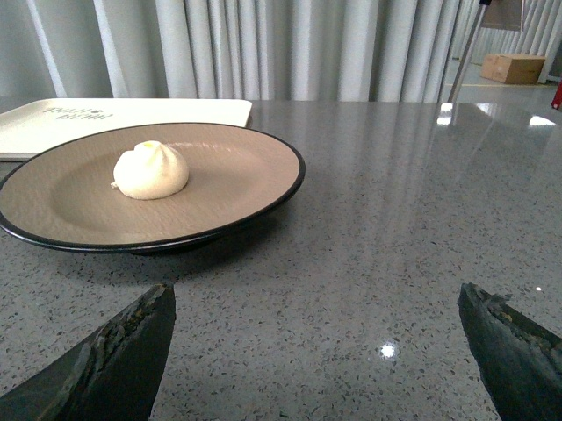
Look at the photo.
[request] please estimate depth for the plate located at column 59, row 202
(1) 10.7 centimeters
(2) 39.5 centimeters
(3) 25.6 centimeters
(4) 16.5 centimeters
[reply] (3) 25.6 centimeters
[request] For the plate located at column 59, row 202, what's the left/right correction for the gripper?
(1) 17.2 centimeters to the right
(2) 17.2 centimeters to the left
[reply] (2) 17.2 centimeters to the left
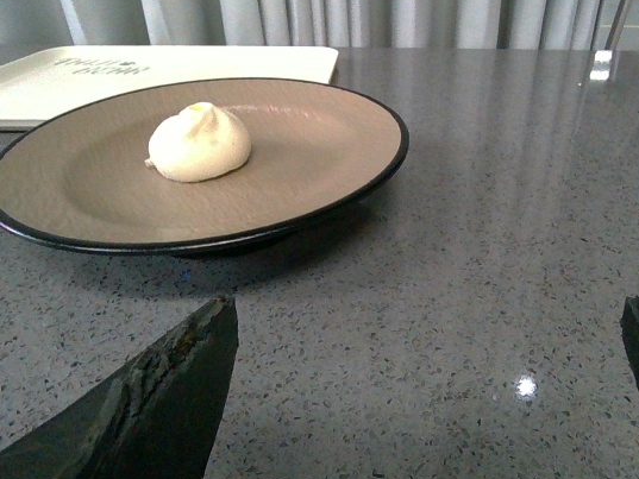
[request] please estimate depth for the plate located at column 80, row 191
(1) 3.0 centimeters
(2) 6.1 centimeters
(3) 12.5 centimeters
(4) 25.6 centimeters
[reply] (4) 25.6 centimeters
[request] For the plate located at column 80, row 191, what's the left/right correction for the gripper?
(1) 17.2 centimeters to the right
(2) 17.2 centimeters to the left
[reply] (2) 17.2 centimeters to the left
